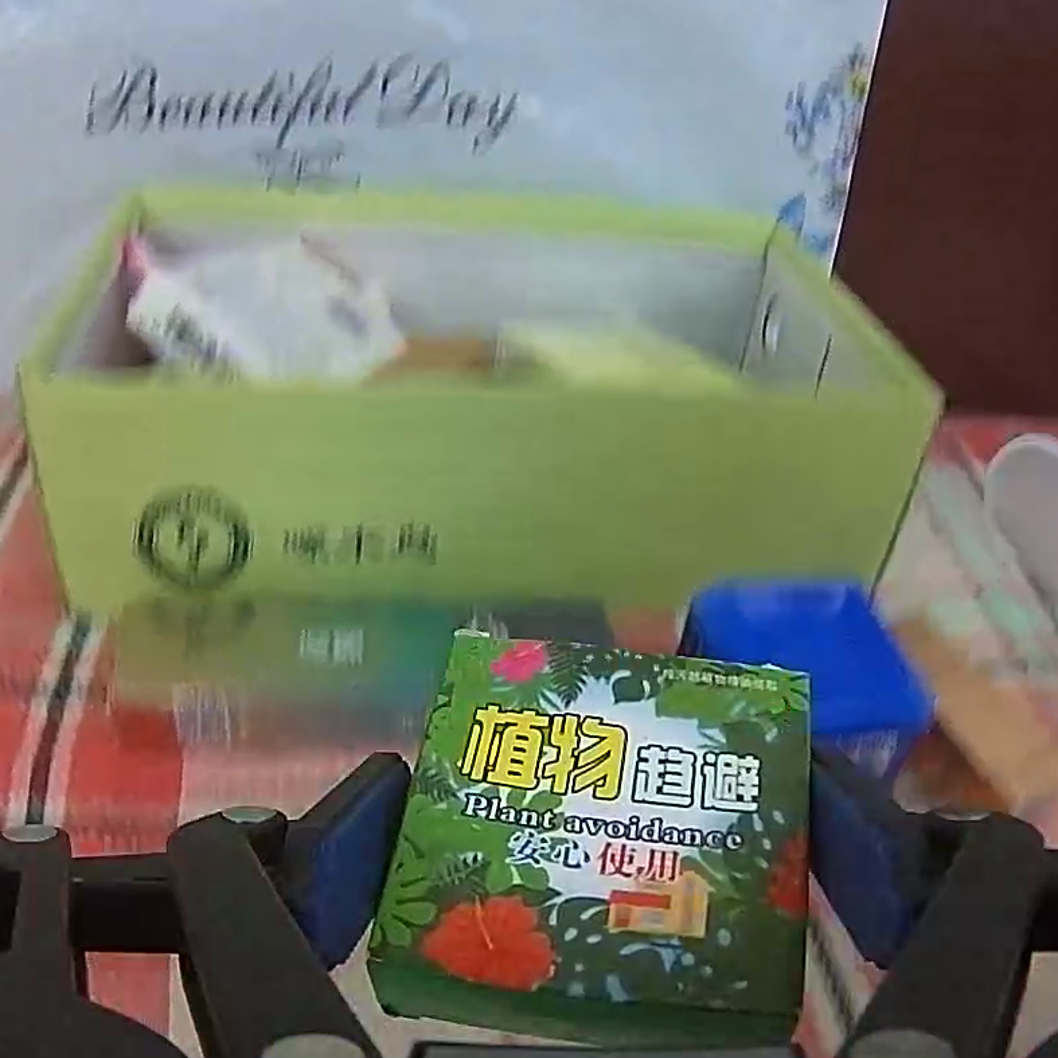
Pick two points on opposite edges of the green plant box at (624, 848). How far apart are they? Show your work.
True size ≈ 5.2 cm
Opposite edges: (402, 818), (807, 874)
Size in pixels = sqrt((807 - 402)^2 + (874 - 818)^2) = 409 px
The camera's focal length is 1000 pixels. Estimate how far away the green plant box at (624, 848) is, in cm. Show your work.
Depth = focal length * true size / size in pixels = 1000 * 5.2 / 409 = 12.7 cm
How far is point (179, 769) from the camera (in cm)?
24.7
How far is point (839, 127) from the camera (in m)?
0.400
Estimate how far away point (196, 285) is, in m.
0.288
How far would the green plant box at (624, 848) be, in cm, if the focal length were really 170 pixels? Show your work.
Depth = focal length * true size / size in pixels = 170 * 5.2 / 409 = 2.2 cm
